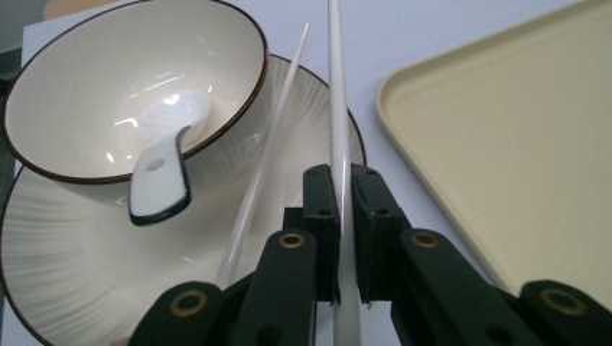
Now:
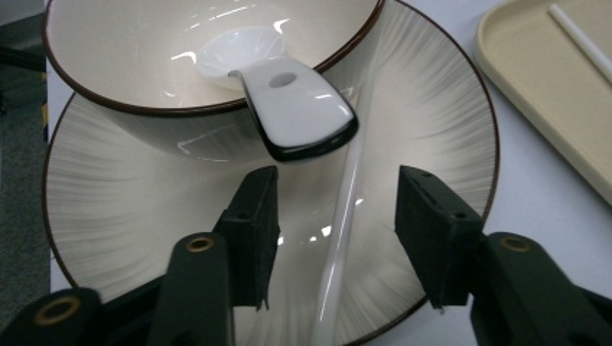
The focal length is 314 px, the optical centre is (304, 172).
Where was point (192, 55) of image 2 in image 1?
[133, 121]
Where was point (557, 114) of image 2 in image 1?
[436, 162]
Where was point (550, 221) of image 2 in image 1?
hidden
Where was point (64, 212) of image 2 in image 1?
[16, 250]
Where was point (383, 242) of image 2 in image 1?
hidden
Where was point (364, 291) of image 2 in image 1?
hidden
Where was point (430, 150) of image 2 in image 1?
hidden
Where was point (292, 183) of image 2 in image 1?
[214, 222]
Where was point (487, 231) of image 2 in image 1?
hidden
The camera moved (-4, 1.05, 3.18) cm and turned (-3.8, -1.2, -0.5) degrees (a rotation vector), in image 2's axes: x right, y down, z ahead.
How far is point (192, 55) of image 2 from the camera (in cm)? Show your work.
In image 1: (133, 121)
Lens distortion: small
Without the rotation = (133, 121) rotated by (3.8, 1.2, 0.5) degrees = (140, 99)
Parallax in x = 140 − 192 = -52 px
Pixels from centre = 140 − 304 = -164 px
Depth = (focal length × move right − pixels from centre × move ahead) ÷ parallax = (314 × (-4) − (-164) × 3.18) ÷ (-52) = (-1256 − (-521.52)) ÷ (-52) = -734.48 ÷ (-52) = 14.1 cm
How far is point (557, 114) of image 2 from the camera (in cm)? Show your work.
In image 1: (436, 162)
Lens distortion: small
Without the rotation = (436, 162) rotated by (3.8, 1.2, 0.5) degrees = (445, 142)
Parallax in x = 445 − 557 = -112 px
Pixels from centre = 445 − 304 = 141 px
Depth = (focal length × move right − pixels from centre × move ahead) ÷ parallax = (314 × (-4) − 141 × 3.18) ÷ (-112) = (-1256 − 448.38) ÷ (-112) = -1704.38 ÷ (-112) = 15.2 cm
